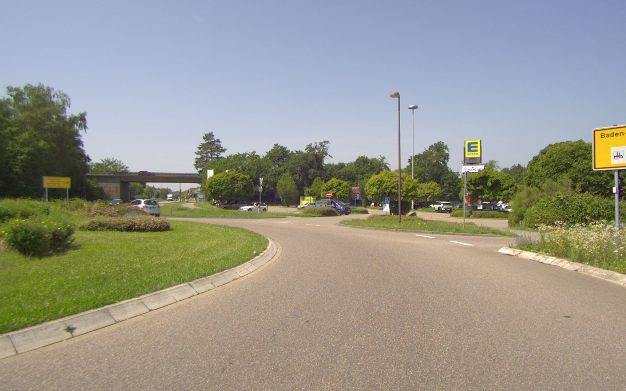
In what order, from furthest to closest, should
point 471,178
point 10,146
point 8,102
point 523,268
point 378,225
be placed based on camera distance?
point 8,102 → point 10,146 → point 471,178 → point 378,225 → point 523,268

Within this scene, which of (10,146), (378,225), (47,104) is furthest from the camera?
(47,104)

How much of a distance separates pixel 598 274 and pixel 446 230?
1127 cm

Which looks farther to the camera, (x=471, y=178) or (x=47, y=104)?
(x=47, y=104)

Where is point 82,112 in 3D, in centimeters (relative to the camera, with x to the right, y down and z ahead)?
(-4664, -1612, 7155)

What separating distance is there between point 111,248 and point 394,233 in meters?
11.8

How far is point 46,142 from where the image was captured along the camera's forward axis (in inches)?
2398

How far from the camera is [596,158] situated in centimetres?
1006

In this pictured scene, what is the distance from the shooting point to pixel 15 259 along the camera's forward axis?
6.71m

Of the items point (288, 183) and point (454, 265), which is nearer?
point (454, 265)

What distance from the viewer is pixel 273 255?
9.43m

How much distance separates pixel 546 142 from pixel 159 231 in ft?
83.3

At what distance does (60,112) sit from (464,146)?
2670 inches

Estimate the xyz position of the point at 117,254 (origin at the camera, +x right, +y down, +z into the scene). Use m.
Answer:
(-4.26, 1.23, 7.67)

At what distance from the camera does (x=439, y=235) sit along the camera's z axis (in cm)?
1580

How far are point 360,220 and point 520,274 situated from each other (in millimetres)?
15641

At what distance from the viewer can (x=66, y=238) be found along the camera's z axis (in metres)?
9.43

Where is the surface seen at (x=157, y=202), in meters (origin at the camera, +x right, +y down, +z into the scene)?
(-13.37, 0.59, 30.42)

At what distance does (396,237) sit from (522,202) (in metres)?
13.5

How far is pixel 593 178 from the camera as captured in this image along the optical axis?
71.3 ft

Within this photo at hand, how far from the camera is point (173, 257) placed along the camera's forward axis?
796 centimetres

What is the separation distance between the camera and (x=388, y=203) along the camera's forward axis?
33534 millimetres

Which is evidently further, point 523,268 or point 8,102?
point 8,102
